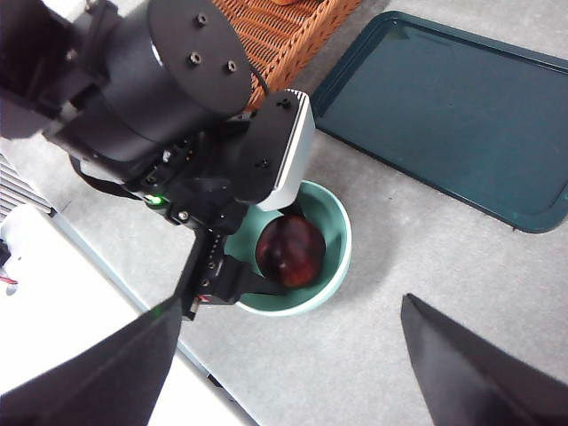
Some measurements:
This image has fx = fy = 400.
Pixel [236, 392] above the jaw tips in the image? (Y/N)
N
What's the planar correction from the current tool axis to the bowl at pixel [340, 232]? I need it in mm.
right by 40 millimeters and down by 62 millimeters
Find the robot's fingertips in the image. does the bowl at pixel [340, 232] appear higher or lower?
higher
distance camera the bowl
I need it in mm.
roughly 328 millimeters
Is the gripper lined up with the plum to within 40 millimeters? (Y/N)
N
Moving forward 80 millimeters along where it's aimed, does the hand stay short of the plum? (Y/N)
Y
